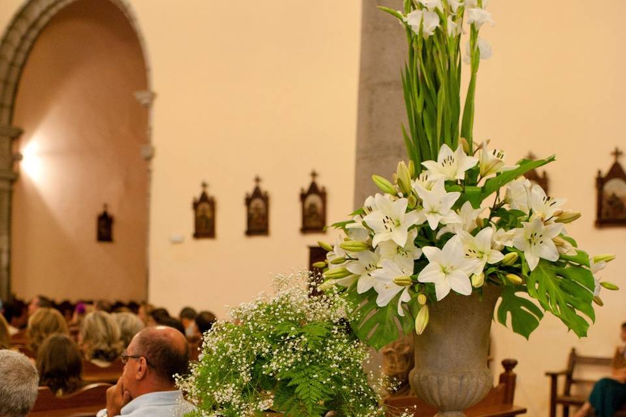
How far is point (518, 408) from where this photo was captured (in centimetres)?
471

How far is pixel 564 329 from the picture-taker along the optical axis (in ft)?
25.3

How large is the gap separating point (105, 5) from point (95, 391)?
12201 millimetres

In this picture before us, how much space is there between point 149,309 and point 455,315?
8548 mm

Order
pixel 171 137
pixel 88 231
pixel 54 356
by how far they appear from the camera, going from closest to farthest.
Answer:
1. pixel 54 356
2. pixel 171 137
3. pixel 88 231

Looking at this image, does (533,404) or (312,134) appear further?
(312,134)

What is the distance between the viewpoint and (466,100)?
2229 mm

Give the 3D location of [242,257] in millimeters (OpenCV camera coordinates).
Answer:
(-932, 655, 10992)

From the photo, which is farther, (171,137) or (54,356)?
(171,137)

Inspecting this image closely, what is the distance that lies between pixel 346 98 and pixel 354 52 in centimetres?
55

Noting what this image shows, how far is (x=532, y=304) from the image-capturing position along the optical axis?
2.11 metres

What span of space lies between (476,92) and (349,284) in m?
6.70

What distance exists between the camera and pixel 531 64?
8.04m

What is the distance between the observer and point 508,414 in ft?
15.1

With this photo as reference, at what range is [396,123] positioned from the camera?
442cm

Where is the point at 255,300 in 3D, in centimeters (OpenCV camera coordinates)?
(-15, 23, 209)

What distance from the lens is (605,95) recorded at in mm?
7520

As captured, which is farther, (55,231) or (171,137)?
(55,231)

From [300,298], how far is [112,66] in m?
14.9

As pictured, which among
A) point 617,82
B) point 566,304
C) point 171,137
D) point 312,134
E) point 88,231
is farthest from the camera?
point 88,231

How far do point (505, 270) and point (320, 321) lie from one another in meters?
0.47

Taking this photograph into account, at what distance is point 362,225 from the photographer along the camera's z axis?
2066 millimetres

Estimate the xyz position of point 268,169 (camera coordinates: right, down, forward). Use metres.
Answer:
(-0.58, -0.50, 10.70)
